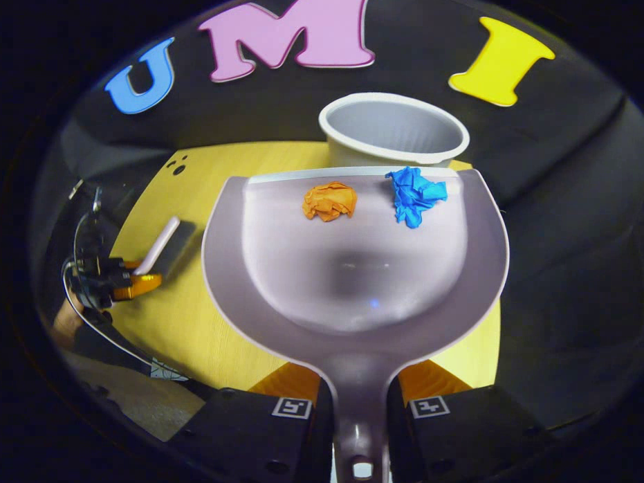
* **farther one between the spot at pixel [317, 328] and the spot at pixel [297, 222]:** spot at pixel [297, 222]
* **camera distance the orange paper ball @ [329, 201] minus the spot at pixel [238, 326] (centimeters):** 4.9
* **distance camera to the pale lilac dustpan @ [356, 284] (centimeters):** 15.7
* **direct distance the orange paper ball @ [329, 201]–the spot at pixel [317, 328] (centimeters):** 10.6
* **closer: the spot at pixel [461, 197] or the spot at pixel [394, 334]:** spot at pixel [394, 334]
